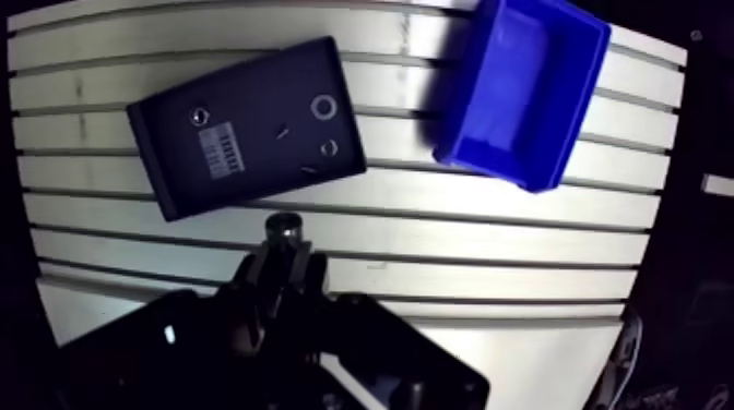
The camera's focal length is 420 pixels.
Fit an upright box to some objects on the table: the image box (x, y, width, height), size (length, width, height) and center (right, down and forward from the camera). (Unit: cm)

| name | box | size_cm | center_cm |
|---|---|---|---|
| black tray | [127, 37, 239, 184] | [20.5, 13.0, 3.0] | [-11.5, -6.7, 37.5] |

